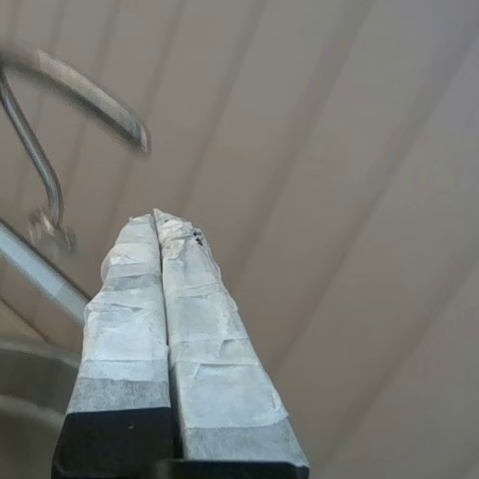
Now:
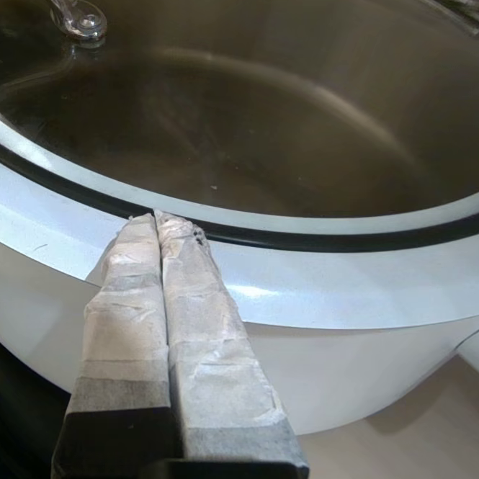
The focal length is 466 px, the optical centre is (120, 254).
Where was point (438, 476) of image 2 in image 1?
out of view
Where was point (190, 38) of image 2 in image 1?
out of view
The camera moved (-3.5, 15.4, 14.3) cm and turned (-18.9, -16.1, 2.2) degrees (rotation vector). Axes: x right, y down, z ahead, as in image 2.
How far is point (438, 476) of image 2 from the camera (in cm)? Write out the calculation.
In image 1: out of view, so can't triangulate
Depth ≈ 20.4 cm
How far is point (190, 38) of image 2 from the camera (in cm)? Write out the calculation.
In image 1: out of view, so can't triangulate
Depth ≈ 34.7 cm
